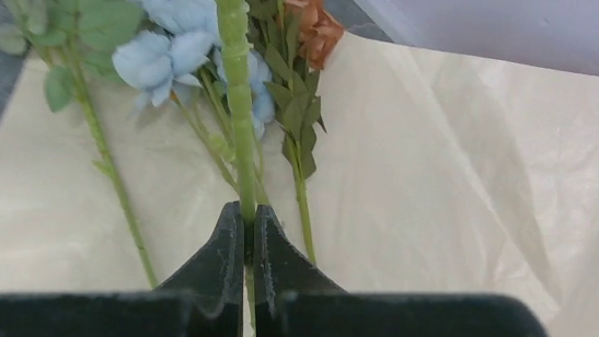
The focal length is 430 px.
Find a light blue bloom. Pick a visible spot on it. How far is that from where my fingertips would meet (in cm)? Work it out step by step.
Where the fingertips would meet: pixel (252, 217), depth: about 14.9 cm
Light blue bloom: pixel (156, 64), depth: about 27.0 cm
Ahead = object depth - fingertip depth = 27.0 - 14.9 = 12.1 cm
Right of the fingertips: about -6.2 cm
Down from the fingertips: about -8.0 cm
Distance = sqrt(ahead^2 + right^2 + down^2) = sqrt(12.1^2 + (-6.2)^2 + (-8.0)^2) = 15.8 cm
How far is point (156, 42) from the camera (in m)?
0.274
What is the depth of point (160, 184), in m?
0.300
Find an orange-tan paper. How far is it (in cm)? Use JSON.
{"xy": [462, 177], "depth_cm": 39.3}
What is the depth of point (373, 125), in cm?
38.2
